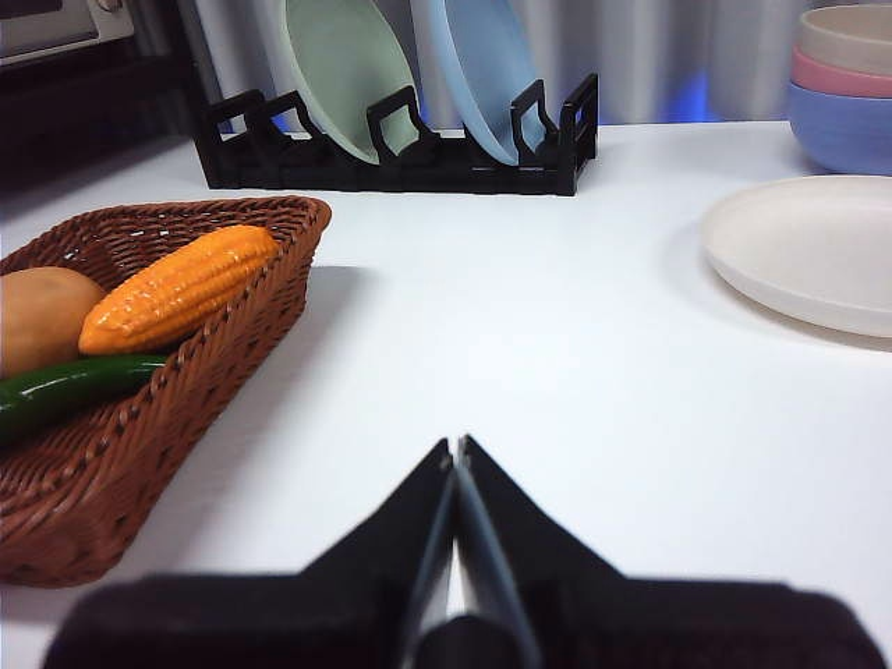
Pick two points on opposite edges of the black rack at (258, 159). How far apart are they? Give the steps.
Real span ≈ 40.2 cm
Edge pixels: (199, 153), (597, 133)
Apparent span = √((597 - 199)² + (153 - 133)²) = 399 px
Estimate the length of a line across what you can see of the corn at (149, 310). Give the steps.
Real span ≈ 12.2 cm
Edge pixels: (81, 352), (271, 238)
Apparent span = √((271 - 81)² + (352 - 238)²) = 222 px
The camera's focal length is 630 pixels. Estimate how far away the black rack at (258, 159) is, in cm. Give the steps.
Depth = focal length · real span / apparent span = 630 · 40.2 / 399 = 63.5 cm
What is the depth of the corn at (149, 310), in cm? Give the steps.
Depth = focal length · real span / apparent span = 630 · 12.2 / 222 = 34.6 cm
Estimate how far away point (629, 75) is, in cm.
68.9
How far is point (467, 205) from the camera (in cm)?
55.1
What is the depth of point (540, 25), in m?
0.685
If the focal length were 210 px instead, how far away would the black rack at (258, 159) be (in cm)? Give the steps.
Depth = focal length · real span / apparent span = 210 · 40.2 / 399 = 21.2 cm
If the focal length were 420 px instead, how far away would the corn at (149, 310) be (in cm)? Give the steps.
Depth = focal length · real span / apparent span = 420 · 12.2 / 222 = 23.1 cm
